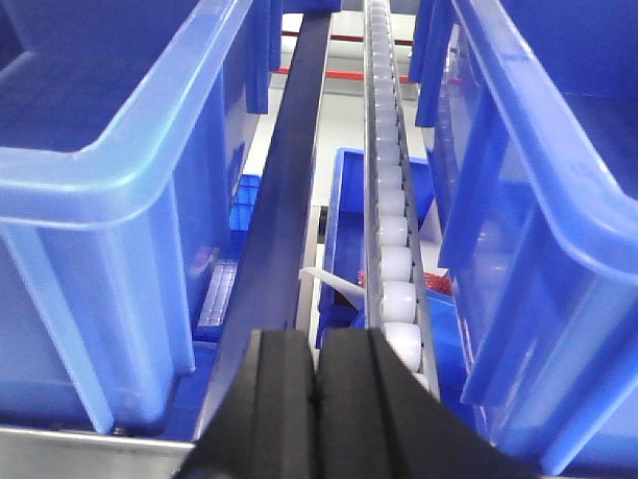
The spot at (137, 29) is less than 0.2 m from camera, true? Yes or no?
no
The spot at (431, 386) is less than 0.7 m from camera, true? Yes or no?
yes
The spot at (386, 17) is less than 0.6 m from camera, true? Yes or no?
no
The spot at (37, 414) is less than 0.2 m from camera, true? Yes or no?
no
The spot at (609, 100) is less than 0.4 m from camera, true? Yes or no?
no
The spot at (460, 439) is less than 0.1 m from camera, true? Yes or no?
yes
What's the z-distance of the spot at (631, 24) from the camera? Answer in a sentence.
It's roughly 0.532 m from the lens.
